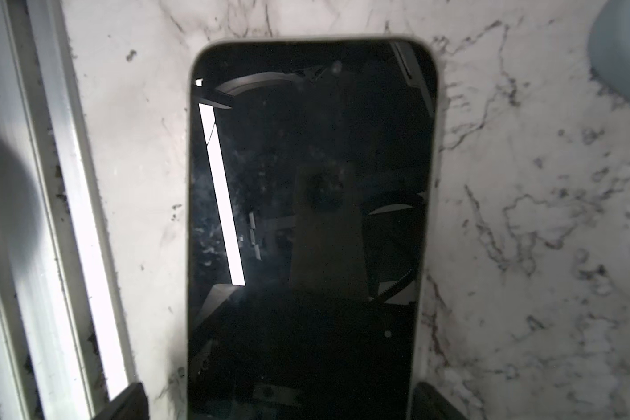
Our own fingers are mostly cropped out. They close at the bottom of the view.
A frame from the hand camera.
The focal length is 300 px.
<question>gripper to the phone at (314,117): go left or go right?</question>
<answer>right</answer>
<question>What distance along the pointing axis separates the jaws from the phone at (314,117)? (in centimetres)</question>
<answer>~3.6 centimetres</answer>
